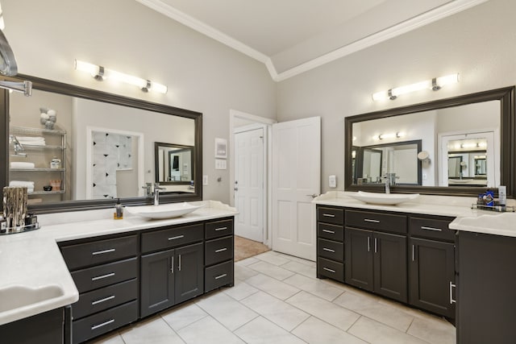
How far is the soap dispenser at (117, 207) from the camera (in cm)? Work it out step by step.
Edges: (118, 198), (118, 219)
Physical size ~ 19.7 cm
Size in the image = 219 - 198 = 21 px
Focal length ~ 250 px
Distance = focal length * physical size / size in the image = 250 * 19.7 / 21 = 234.5 cm
